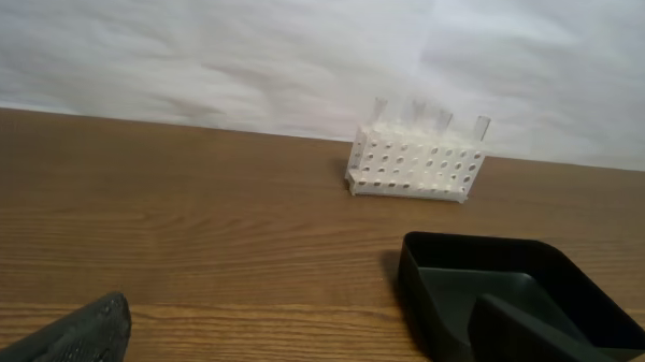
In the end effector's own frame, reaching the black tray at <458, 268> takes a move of 0.165 meters to the right, 0.180 meters down and 0.246 meters forward.
